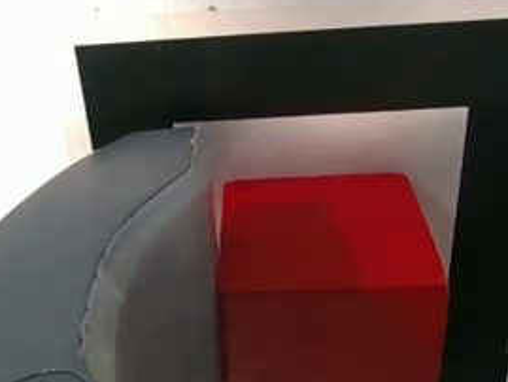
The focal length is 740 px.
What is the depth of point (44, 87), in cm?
15.3
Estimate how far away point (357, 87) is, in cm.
15.0
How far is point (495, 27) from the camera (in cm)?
14.2
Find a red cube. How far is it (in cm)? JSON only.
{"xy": [333, 301], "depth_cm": 12.8}
